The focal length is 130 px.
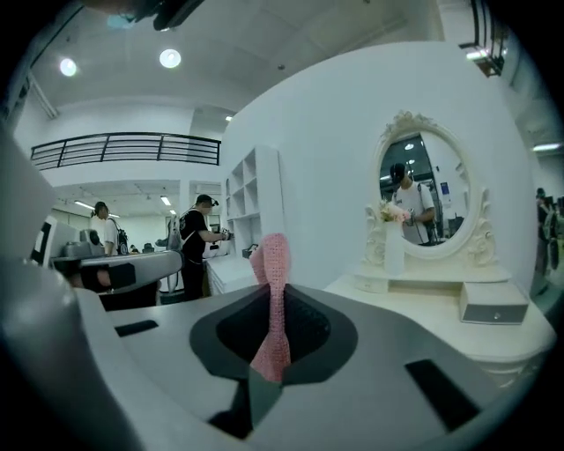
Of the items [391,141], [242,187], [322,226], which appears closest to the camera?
[391,141]

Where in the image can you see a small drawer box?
(493, 303)

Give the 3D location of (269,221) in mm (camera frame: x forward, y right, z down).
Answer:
(1149, -90, 10)

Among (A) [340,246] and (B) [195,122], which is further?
(B) [195,122]

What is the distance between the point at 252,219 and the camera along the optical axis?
1.780m

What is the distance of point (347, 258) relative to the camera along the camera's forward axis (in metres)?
0.780

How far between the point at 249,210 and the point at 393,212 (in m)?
1.179

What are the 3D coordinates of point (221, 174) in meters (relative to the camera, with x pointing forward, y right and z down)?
(3.160, -1.481, -1.165)

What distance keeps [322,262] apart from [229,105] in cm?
490.5

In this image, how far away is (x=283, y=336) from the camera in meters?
0.089

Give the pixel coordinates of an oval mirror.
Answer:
(424, 198)

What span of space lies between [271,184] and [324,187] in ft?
1.655

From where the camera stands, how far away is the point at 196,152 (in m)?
2.920

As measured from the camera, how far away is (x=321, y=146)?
886mm

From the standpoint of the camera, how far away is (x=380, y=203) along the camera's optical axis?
1.721 feet

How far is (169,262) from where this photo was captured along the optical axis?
106mm

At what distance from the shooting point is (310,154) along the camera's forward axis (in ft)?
3.171

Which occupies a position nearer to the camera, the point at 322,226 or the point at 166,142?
the point at 322,226

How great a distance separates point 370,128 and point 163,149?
3.985 metres

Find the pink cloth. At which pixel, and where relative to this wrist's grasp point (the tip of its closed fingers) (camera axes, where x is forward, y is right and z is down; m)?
(271, 263), offset (-0.003, 0.001, -0.018)

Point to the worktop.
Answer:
[414, 296]
